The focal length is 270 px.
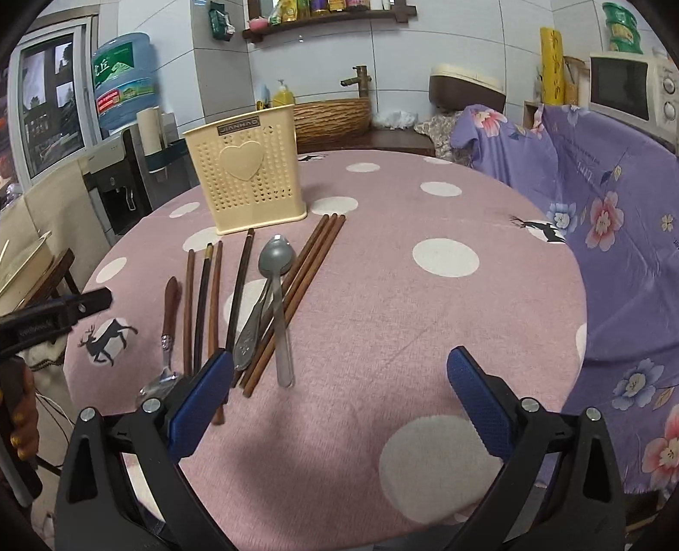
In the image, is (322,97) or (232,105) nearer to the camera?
(232,105)

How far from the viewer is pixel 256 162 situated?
29.4 cm

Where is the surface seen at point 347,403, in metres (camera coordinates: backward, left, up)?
(-0.151, -0.005, -0.079)

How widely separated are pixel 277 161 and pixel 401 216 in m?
0.174

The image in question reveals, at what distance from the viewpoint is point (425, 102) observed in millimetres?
938

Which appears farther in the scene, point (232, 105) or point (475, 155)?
point (232, 105)

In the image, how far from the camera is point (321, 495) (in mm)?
105

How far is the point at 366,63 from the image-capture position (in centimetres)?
87.5

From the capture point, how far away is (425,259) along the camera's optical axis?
0.847ft

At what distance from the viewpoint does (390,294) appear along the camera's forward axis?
224 millimetres

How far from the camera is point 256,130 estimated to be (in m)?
0.268

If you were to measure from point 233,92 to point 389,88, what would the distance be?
0.687 metres

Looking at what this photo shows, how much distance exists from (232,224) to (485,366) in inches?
13.39

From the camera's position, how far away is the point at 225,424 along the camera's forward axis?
141 mm

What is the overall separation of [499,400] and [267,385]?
0.473 ft

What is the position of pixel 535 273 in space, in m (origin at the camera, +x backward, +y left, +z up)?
(-0.222, -0.205, 0.002)

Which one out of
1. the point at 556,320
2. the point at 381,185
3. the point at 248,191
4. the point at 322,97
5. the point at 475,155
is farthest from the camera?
the point at 322,97

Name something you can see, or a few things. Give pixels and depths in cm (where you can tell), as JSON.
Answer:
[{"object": "microwave", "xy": [628, 88]}, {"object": "basin", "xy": [334, 116], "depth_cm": 71.6}, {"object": "wooden-handled spoon", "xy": [171, 306], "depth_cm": 22.7}, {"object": "pink dotted tablecloth", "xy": [407, 306], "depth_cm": 21.1}, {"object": "cream perforated utensil holder", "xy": [249, 185], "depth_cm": 31.2}, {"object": "metal spoon", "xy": [277, 258], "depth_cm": 26.0}]
